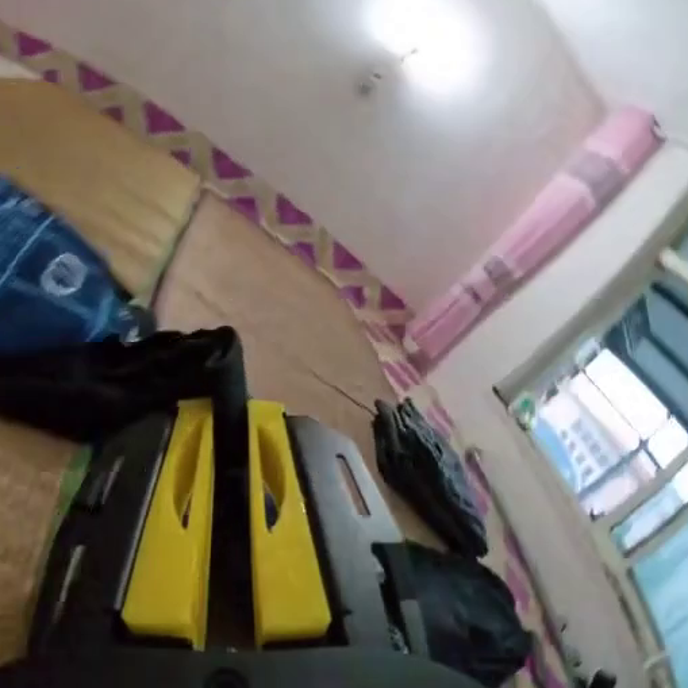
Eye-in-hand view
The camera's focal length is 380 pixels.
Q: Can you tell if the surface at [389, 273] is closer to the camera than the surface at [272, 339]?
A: Nope.
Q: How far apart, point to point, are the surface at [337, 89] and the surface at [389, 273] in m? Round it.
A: 0.9 meters.
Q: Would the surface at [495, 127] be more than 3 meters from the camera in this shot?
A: Nope.
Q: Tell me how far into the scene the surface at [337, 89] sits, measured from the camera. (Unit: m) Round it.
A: 1.5 meters.
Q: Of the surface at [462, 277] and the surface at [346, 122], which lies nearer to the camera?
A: The surface at [346, 122].
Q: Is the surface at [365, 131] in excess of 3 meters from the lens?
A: Nope.
